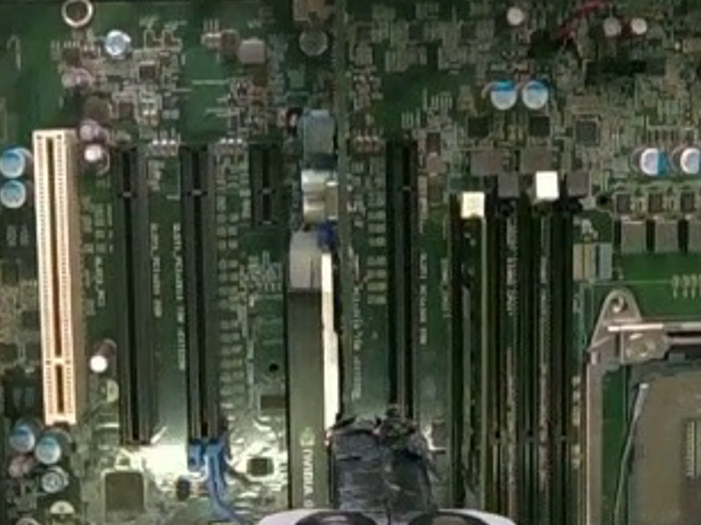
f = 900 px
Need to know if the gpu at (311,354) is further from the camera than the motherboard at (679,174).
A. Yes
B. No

B

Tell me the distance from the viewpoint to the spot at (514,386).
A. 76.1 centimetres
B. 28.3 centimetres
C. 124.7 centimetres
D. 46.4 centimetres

B

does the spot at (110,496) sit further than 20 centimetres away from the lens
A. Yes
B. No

A

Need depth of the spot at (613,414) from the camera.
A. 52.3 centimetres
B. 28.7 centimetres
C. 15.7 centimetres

B

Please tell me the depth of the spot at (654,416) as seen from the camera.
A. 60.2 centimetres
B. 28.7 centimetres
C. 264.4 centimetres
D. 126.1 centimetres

B

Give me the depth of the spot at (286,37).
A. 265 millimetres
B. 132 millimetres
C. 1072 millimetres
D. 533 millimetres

A

